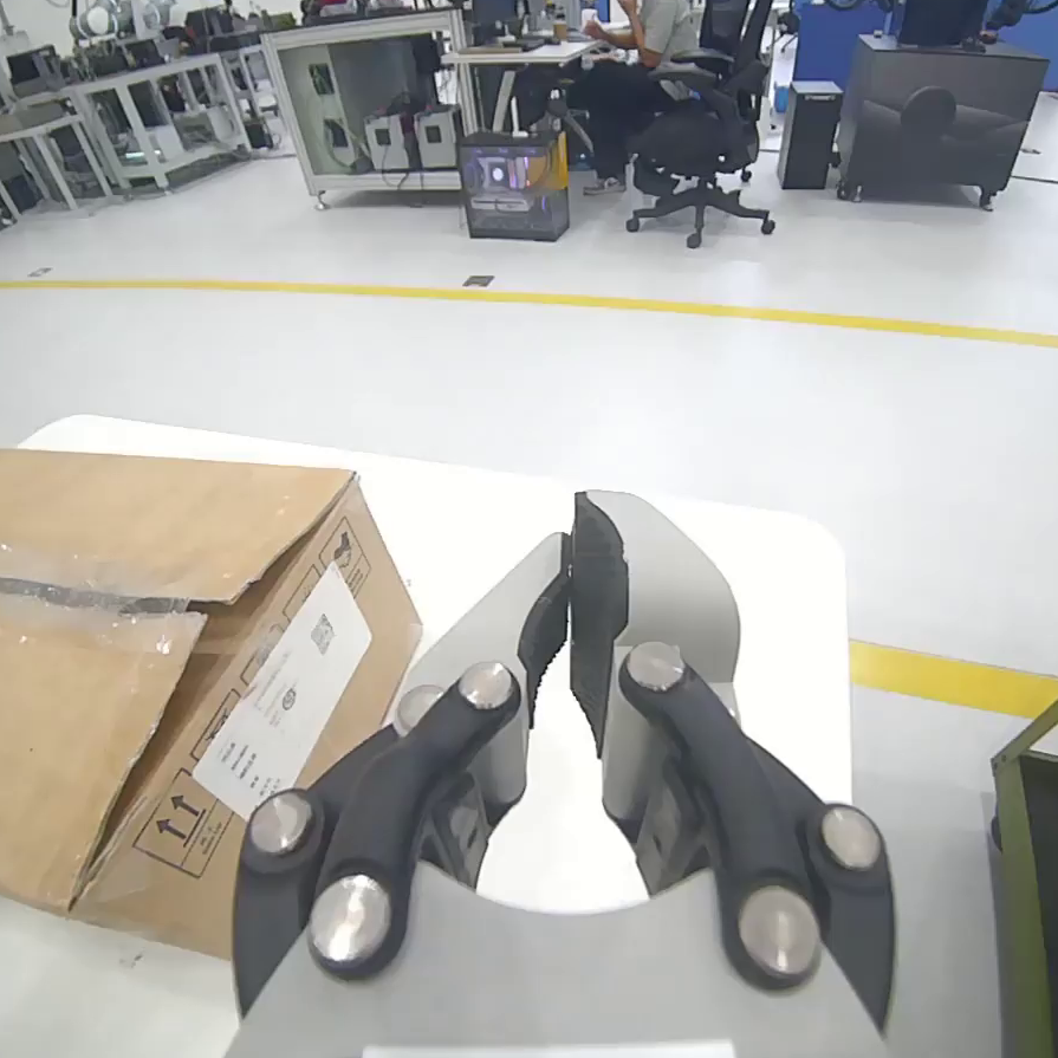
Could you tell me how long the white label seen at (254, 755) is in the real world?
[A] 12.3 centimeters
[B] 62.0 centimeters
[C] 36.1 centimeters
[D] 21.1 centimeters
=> [A] 12.3 centimeters
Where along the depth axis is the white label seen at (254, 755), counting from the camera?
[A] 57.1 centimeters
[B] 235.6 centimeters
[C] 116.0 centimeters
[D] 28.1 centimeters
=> [D] 28.1 centimeters
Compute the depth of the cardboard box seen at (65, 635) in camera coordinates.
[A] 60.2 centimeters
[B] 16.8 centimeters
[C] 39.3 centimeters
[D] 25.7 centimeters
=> [D] 25.7 centimeters
